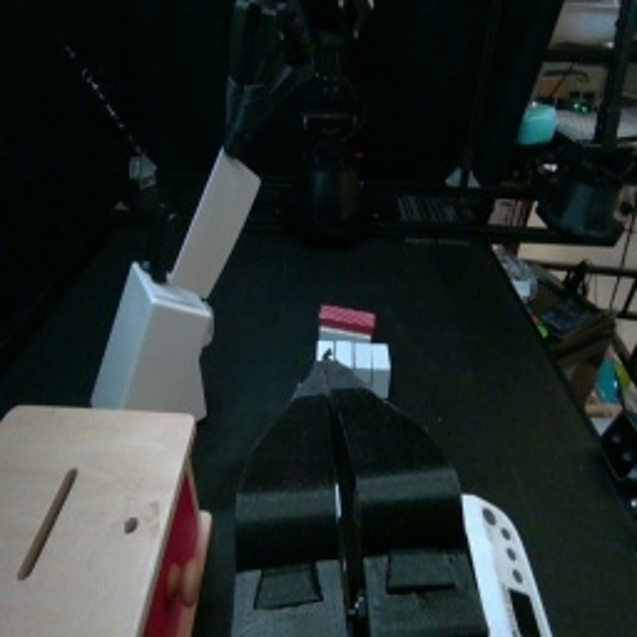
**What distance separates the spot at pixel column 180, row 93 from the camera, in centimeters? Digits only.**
87.6

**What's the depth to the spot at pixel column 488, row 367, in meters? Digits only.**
0.557

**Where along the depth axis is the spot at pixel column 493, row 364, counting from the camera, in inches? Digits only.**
22.0

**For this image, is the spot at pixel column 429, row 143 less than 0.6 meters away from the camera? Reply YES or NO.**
NO

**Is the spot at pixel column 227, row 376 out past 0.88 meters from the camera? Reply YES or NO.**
NO

